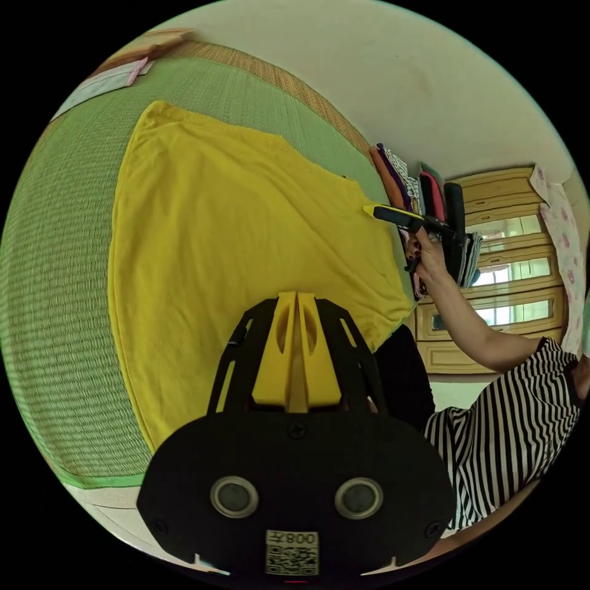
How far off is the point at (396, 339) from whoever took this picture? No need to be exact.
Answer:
about 0.83m
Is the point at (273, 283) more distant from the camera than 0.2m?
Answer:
yes
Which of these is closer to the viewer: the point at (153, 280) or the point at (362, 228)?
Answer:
the point at (153, 280)
